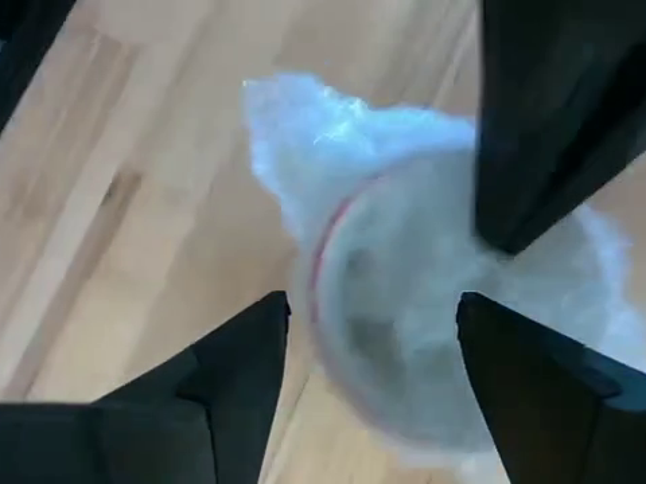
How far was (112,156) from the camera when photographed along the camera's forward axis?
0.207 m

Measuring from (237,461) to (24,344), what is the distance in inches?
7.10

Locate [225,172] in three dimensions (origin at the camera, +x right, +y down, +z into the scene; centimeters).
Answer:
(-4.6, -3.3, 20.8)

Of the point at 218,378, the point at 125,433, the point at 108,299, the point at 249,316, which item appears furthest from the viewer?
the point at 108,299

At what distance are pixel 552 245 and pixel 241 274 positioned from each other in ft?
0.444

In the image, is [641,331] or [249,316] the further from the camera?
[641,331]

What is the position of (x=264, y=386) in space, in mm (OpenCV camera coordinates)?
(-11, 28, 85)

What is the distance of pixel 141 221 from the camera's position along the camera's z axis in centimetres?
20.7

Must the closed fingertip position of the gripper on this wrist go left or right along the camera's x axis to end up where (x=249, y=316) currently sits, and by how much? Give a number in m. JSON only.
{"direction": "left", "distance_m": 0.032}

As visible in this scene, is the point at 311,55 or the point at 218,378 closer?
the point at 218,378

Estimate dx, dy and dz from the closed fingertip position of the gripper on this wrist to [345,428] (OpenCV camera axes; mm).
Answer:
(-6, 71, 100)

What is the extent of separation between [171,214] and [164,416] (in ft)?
0.547

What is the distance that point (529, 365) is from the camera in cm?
7.2

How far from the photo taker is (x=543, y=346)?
0.073m

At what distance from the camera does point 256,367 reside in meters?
0.079

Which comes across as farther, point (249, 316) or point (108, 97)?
point (108, 97)

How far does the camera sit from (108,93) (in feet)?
0.679

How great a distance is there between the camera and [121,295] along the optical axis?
0.676 feet

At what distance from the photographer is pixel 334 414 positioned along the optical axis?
209 mm

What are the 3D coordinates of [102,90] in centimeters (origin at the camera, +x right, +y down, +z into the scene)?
(-10.2, -7.0, 20.7)

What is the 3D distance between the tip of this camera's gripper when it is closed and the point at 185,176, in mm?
137

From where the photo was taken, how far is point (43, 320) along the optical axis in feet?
0.672

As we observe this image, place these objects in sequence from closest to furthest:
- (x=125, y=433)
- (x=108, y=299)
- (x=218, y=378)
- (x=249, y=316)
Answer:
(x=125, y=433) → (x=218, y=378) → (x=249, y=316) → (x=108, y=299)

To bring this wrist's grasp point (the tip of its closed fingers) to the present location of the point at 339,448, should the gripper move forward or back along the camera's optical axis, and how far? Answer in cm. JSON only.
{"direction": "forward", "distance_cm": 10.0}

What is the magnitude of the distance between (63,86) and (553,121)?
21.0 cm

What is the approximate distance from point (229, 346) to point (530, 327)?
0.184ft

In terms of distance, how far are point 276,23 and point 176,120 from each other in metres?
0.066
